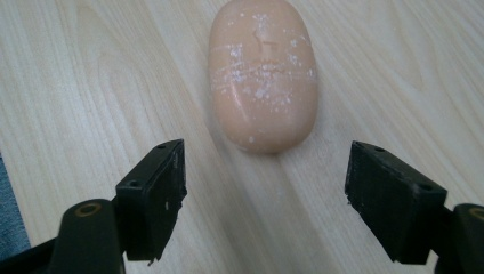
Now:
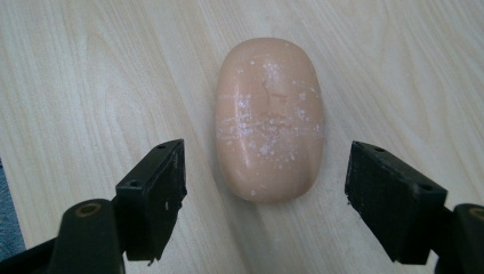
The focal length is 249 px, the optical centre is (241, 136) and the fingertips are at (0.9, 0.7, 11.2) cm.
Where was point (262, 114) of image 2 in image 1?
[255, 61]
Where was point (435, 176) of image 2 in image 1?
[432, 123]
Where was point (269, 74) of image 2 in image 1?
[260, 24]
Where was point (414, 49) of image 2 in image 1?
[400, 5]
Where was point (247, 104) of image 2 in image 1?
[239, 53]
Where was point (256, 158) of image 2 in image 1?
[252, 102]
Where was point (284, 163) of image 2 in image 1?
[280, 106]
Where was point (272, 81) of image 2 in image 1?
[262, 30]
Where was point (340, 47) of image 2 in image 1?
[327, 6]
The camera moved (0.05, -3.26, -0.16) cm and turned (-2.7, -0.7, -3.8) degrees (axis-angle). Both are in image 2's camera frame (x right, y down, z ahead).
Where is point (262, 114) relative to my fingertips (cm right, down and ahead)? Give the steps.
Same point in image 1: (255, 61)
Lens distortion: small
With the camera's turn undone = (255, 61) rotated by (2.7, 0.7, 3.8) degrees = (264, 49)
Parallax in y = 49 - 114 = -65 px
Pixels from centre = 49 - 136 = -87 px
Depth = (focal length × move down - pixels from centre × move ahead) / parallax = (249 × (-3.26) - (-87) × (-0.16)) / (-65) = (-811.74 - 13.92) / (-65) = -825.66 / (-65) = 12.7 cm
Right of the camera = (x - centre x) × depth / focal length = (262 - 241) × 12.7 / 249 = 1.1 cm
Down from the camera = (y - centre y) × depth / focal length = (114 - 136) × 12.7 / 249 = -1.1 cm
From the fingertips = (right, down, depth) - fingertips = (1.1, -1.1, 12.7) - (0.9, 0.7, 11.2) = (0.2, -1.8, 1.5) cm
Between the fingers? no
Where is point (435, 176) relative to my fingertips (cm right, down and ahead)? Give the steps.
Same point in image 1: (432, 123)
Lens distortion: small
With the camera's turn undone = (432, 123) rotated by (2.7, 0.7, 3.8) degrees = (438, 124)
Parallax in y = 124 - 176 = -52 px
Pixels from centre = 124 - 136 = -12 px
Depth = (focal length × move down - pixels from centre × move ahead) / parallax = (249 × (-3.26) - (-12) × (-0.16)) / (-52) = (-811.74 - 1.92) / (-52) = -813.66 / (-52) = 15.6 cm
Right of the camera ≈ 12.3 cm
Down from the camera ≈ 2.5 cm
From the fingertips = (right, down, depth) - fingertips = (12.3, 2.5, 15.6) - (0.9, 0.7, 11.2) = (11.4, 1.8, 4.4) cm
Between the fingers? no
